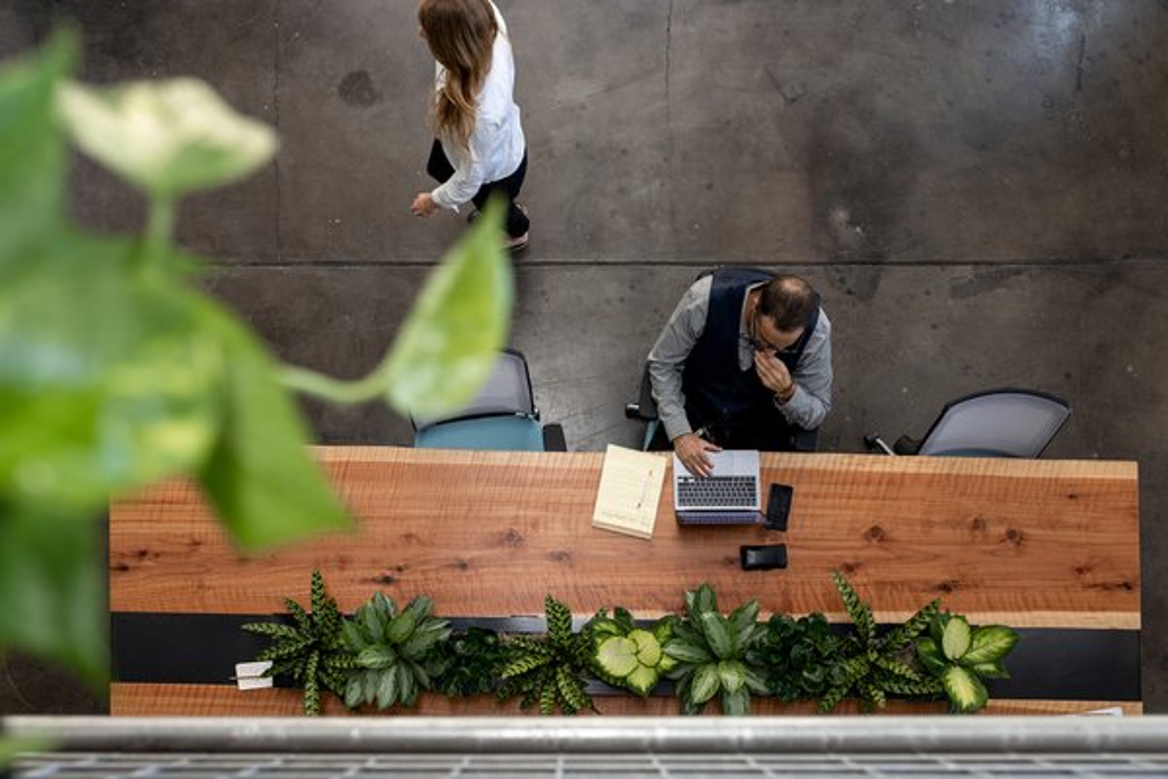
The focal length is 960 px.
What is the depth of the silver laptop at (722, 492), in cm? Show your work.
Opposite edges: (673, 487), (761, 487)
Physical span across the view ≈ 27.6 cm
Span in pixels = 761 - 673 = 88 px
Distance from the camera = focal length · physical span / span in pixels = 960 · 27.6 / 88 = 301.1 cm
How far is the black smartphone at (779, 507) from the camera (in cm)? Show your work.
Opposite edges: (782, 483), (774, 530)
Physical span across the view ≈ 15.0 cm
Span in pixels = √((782 - 774)² + (530 - 483)²) = 48 px
Distance from the camera = focal length · physical span / span in pixels = 960 · 15.0 / 48 = 300.0 cm
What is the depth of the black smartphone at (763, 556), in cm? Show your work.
Opposite edges: (739, 558), (787, 557)
Physical span across the view ≈ 14.9 cm
Span in pixels = √((787 - 739)² + (558 - 557)²) = 48 px
Distance from the camera = focal length · physical span / span in pixels = 960 · 14.9 / 48 = 298.0 cm
